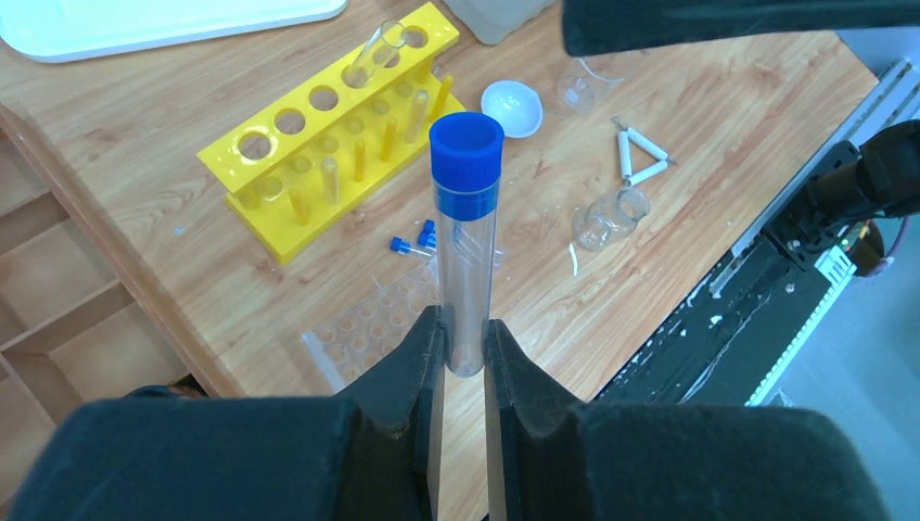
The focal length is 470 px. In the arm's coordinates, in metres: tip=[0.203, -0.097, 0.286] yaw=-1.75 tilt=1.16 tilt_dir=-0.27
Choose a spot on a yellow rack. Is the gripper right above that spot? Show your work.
Yellow rack: at (326, 163)
Spot straight below the gripper: (466, 323)
Offset right in the image ≈ -0.073 m
Offset up in the image ≈ 0.143 m
Image right, in the arm's axes = (cos(yaw), sin(yaw)) = (cos(-1.75), sin(-1.75)) = (-0.178, -0.984)
Image up, in the arm's axes = (-sin(yaw), cos(yaw)) = (0.984, -0.178)
Move = offset right × image right + offset up × image up = -0.073 × (-0.178, -0.984) + 0.143 × (0.984, -0.178) = (0.154, 0.046) m
New position = tip + move = (0.203, -0.097) + (0.154, 0.046) = (0.357, -0.051) m
Distance to move = √(0.154² + 0.046²) = 0.161 m
Lined up (within 0.02 m)? 0.161 ≥ 0.02, so no
